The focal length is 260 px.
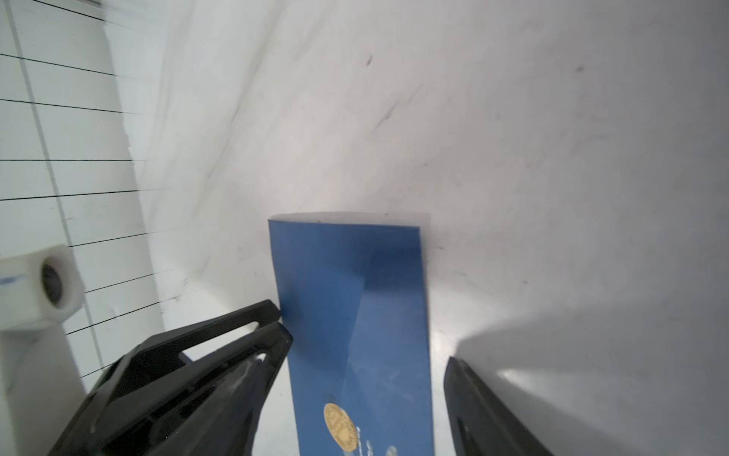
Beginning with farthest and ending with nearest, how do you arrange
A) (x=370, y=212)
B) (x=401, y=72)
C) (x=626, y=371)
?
(x=370, y=212), (x=401, y=72), (x=626, y=371)

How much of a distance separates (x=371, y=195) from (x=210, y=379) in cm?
11.4

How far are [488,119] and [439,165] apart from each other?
0.063 ft

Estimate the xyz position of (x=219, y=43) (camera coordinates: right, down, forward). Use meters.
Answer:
(-0.092, -0.117, 0.173)

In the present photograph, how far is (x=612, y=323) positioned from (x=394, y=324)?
0.234 ft

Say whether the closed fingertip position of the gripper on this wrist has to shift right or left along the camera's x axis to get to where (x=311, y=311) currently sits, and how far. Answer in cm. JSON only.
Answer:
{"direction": "left", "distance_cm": 2.7}

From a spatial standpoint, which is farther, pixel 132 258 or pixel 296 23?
pixel 132 258

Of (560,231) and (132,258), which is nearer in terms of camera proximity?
(560,231)

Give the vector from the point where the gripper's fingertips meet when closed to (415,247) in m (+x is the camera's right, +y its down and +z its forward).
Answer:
(0.023, -0.043, 0.006)

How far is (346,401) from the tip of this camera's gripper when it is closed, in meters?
0.067

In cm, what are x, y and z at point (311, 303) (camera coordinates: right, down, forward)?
(-2.6, 4.2, 15.4)

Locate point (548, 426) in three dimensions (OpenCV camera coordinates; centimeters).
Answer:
(6.2, 5.9, 8.1)

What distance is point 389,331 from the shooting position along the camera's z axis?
11.7 centimetres

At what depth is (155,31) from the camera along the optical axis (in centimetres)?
25.6

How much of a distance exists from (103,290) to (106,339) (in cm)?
9.3

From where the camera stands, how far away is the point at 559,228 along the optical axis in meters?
0.071

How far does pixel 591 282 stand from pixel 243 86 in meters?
0.190

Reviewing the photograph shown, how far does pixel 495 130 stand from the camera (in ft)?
0.252

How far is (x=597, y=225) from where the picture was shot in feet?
0.215

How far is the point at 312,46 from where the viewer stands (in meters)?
0.118

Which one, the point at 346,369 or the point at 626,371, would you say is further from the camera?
the point at 346,369

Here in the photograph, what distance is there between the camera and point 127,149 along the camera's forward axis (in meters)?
0.497

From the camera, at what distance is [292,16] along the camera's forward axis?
12.3 cm

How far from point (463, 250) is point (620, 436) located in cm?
6.1

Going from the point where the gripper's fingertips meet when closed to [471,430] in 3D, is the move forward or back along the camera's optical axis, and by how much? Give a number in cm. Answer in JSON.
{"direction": "back", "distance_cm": 1.9}

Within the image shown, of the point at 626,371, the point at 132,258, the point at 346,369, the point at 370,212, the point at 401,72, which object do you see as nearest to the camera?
the point at 626,371

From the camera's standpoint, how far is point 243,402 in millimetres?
80
